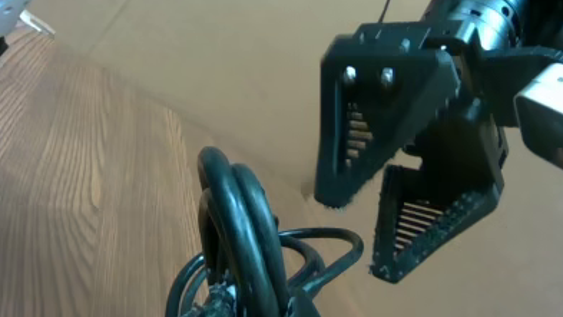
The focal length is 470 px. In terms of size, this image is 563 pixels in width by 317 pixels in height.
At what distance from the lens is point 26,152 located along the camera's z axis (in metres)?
0.541

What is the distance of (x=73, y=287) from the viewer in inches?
17.19

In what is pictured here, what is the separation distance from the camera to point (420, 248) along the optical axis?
0.250m

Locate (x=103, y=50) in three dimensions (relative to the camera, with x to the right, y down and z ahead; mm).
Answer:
(-349, -212, 900)

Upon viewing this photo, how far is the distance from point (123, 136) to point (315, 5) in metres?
0.493

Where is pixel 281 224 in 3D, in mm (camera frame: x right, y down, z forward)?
(0, 130, 936)

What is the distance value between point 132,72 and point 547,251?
804mm

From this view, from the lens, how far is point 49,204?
1.648ft

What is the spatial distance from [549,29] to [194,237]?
514mm

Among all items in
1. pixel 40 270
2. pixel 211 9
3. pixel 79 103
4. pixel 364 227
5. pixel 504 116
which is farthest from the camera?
pixel 364 227

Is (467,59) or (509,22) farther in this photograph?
(509,22)

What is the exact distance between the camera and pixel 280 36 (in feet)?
3.241

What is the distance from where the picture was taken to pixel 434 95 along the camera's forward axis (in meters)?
0.198

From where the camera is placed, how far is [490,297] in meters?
0.726

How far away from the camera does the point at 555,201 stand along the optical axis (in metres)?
0.734

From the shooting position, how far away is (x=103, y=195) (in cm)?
58.4

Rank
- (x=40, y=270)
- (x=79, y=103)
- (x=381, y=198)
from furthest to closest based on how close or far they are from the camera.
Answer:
(x=79, y=103) > (x=40, y=270) > (x=381, y=198)

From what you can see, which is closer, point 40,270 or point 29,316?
point 29,316

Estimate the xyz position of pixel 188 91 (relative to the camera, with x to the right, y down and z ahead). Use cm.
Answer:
(-20.1, -14.6, 99.4)

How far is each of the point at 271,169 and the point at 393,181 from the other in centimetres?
88.4

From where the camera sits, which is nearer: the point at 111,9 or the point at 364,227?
the point at 111,9

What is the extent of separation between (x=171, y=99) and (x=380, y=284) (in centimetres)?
56.6

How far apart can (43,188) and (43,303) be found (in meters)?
0.156
